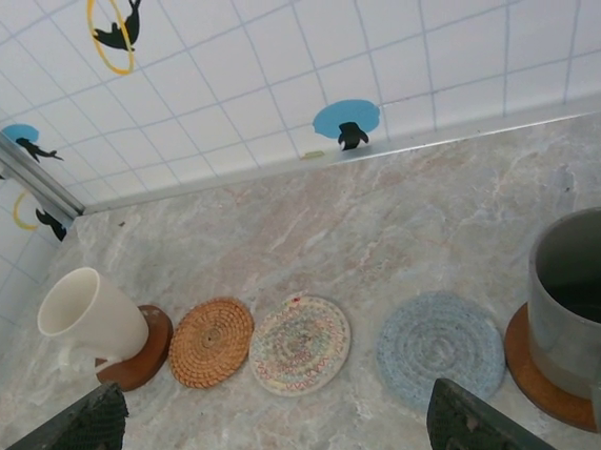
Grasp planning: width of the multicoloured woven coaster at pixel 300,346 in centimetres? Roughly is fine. 11
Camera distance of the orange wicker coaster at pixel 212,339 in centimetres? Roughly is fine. 46
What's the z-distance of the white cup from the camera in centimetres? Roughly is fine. 42
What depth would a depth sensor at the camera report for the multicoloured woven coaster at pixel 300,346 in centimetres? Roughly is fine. 41
